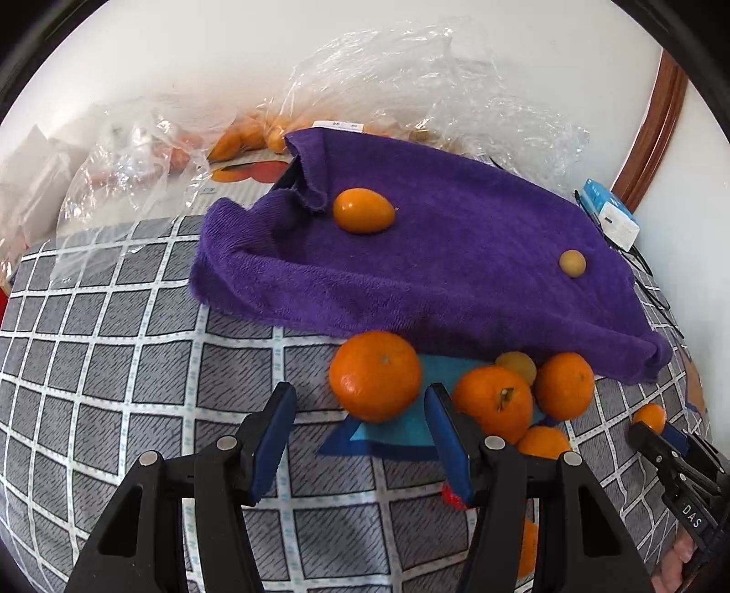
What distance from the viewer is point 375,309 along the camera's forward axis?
12.5 cm

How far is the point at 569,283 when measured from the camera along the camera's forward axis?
0.657 ft

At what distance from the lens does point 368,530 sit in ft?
0.30

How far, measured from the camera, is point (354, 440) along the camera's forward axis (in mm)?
114

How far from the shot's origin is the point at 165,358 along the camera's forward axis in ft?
0.38

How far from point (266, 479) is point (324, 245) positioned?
0.14 m

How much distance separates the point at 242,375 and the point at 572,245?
0.34 m

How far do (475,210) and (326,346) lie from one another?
19.8 cm

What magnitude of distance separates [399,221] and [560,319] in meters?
0.13

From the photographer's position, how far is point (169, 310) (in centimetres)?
13.3

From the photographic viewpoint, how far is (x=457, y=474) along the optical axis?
0.07 metres

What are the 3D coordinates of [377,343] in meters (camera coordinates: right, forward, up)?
(0.007, 0.113, -0.011)

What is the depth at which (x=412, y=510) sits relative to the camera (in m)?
0.10

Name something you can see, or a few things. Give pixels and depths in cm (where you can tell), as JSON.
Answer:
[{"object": "large orange", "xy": [375, 375], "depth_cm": 10.6}, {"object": "small oval orange fruit", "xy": [363, 211], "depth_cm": 17.0}, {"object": "grey checked cloth", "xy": [114, 356]}, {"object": "small yellow fruit", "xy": [518, 363], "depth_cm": 12.8}]

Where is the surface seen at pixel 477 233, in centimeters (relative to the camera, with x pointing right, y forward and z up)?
(9.8, 21.4, 6.9)

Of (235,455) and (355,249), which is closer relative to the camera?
(235,455)

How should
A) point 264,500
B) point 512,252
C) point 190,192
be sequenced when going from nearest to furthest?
point 264,500 < point 190,192 < point 512,252

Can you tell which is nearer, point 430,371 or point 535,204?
point 430,371
